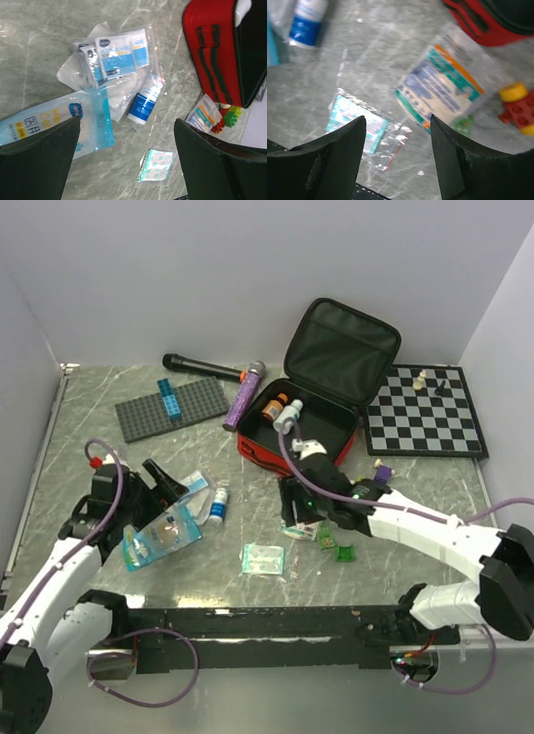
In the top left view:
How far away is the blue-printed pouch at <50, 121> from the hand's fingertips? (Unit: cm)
about 8.6 cm
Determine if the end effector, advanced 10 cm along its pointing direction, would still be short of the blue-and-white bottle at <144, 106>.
no
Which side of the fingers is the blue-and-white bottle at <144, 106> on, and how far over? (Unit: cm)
2.3 cm to the right
